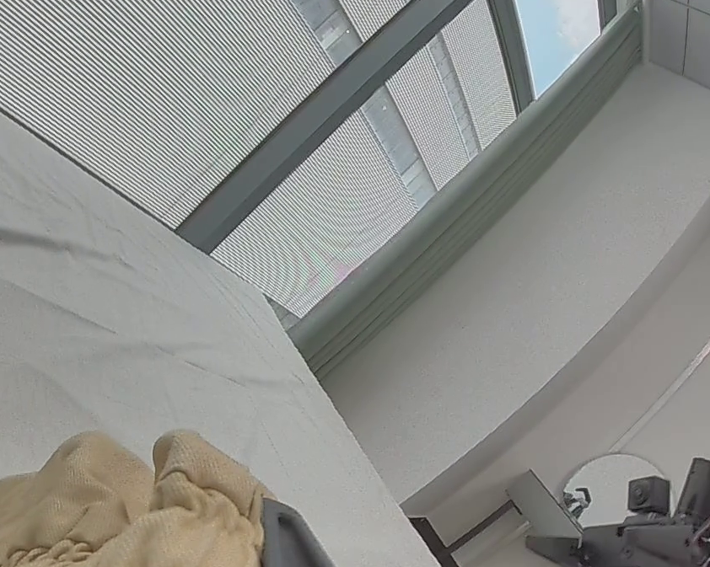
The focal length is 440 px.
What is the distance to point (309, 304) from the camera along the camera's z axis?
6.658ft

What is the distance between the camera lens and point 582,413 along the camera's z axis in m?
2.403

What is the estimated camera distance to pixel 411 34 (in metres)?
1.464

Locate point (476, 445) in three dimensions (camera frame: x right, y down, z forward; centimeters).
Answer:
(56.4, 71.2, 191.5)

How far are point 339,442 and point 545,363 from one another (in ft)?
3.957

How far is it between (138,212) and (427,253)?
53.91 inches

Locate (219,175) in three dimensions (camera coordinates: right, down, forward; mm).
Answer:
(-470, -388, 1468)

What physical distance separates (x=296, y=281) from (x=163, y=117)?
0.922m

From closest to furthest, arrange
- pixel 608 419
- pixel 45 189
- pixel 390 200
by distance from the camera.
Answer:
pixel 45 189 < pixel 390 200 < pixel 608 419

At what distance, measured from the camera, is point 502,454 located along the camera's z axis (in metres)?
2.446

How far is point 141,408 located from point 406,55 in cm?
146.3

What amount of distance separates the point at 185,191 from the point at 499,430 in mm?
1692

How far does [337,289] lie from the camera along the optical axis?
6.560ft

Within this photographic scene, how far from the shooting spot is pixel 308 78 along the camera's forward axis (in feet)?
4.743

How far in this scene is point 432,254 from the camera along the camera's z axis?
2.139 metres

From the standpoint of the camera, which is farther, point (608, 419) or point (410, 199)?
point (608, 419)

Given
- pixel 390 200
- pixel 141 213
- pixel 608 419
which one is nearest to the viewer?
pixel 141 213

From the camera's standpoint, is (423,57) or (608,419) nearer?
(423,57)

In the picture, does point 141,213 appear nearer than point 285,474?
No

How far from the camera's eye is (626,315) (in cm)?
212.1

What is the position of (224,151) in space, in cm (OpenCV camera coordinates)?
(-43.7, -46.3, 142.0)

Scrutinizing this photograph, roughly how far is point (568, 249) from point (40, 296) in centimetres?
219.8

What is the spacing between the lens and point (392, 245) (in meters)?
1.999
